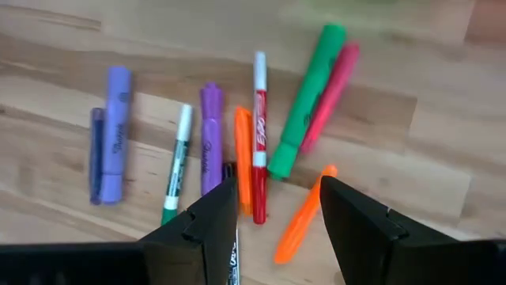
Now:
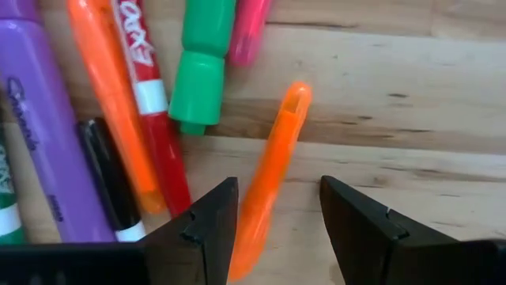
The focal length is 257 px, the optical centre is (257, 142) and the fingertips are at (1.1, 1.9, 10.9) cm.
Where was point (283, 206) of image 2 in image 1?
[314, 228]
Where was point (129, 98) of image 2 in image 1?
[249, 157]
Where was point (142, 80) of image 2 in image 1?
[257, 151]
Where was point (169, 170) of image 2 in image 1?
[259, 195]
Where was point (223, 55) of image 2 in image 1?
[298, 146]
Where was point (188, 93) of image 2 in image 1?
[279, 161]
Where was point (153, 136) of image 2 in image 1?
[256, 177]
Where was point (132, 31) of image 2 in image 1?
[259, 129]
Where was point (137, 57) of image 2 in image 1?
[259, 140]
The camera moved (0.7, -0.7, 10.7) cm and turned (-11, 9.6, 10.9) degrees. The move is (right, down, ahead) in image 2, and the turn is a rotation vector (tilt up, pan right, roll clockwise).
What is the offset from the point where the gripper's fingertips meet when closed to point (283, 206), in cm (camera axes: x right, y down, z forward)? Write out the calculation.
In image 1: (314, 228)
Lens distortion: small
Without the rotation = (314, 228) rotated by (11, -9.6, -10.9) degrees = (278, 167)
Shift in y = 167 - 206 = -39 px
Pixels from centre = 167 - 142 = 25 px
Depth = (focal length · move down - pixels from centre · move ahead) / shift = (257 · (-0.7) - 25 · 10.7) / (-39) = (-179.9 - 267.5) / (-39) = -447.4 / (-39) = 11.5 cm
Right of the camera = (x - centre x) · depth / focal length = (283 - 257) · 11.5 / 257 = 1.2 cm
Down from the camera = (y - centre y) · depth / focal length = (206 - 142) · 11.5 / 257 = 2.9 cm
Offset = (right, down, depth) - fingertips = (1.2, 2.9, 11.5) - (1.1, 1.9, 10.9) = (0.1, 1.0, 0.6) cm
Between the fingers? maybe
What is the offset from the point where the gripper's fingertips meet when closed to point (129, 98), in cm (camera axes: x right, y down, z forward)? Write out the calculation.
In image 1: (249, 157)
Lens distortion: small
Without the rotation = (249, 157) rotated by (11, -9.6, -10.9) degrees = (204, 113)
Shift in x = 204 - 129 = 75 px
Pixels from centre = 204 - 257 = -53 px
Depth = (focal length · move right - pixels from centre · move ahead) / shift = (257 · 0.7 - (-53) · 10.7) / 75 = (179.9 - (-567.1)) / 75 = 747 / 75 = 10.0 cm
Right of the camera = (x - centre x) · depth / focal length = (129 - 257) · 10.0 / 257 = -5.0 cm
Down from the camera = (y - centre y) · depth / focal length = (98 - 142) · 10.0 / 257 = -1.7 cm
Offset = (right, down, depth) - fingertips = (-5.0, -1.7, 10.0) - (1.1, 1.9, 10.9) = (-6.1, -3.6, -0.9) cm
Between the fingers? no
